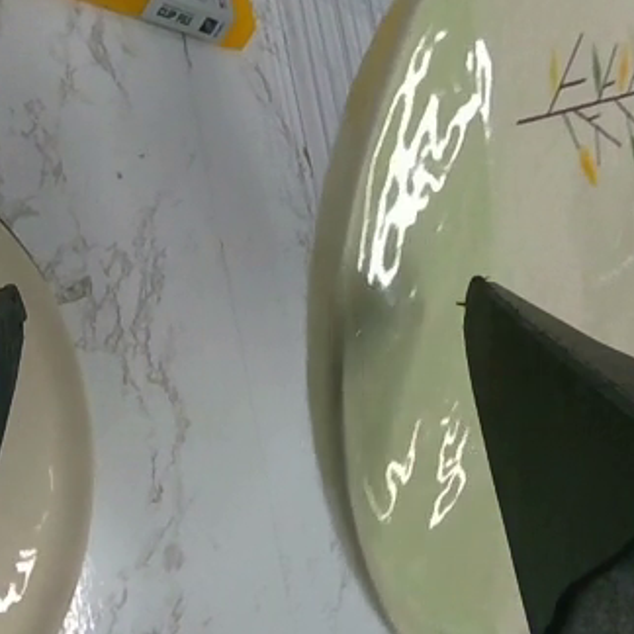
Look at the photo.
the plate at x=531, y=224 from gripper fingertips: 0.083m
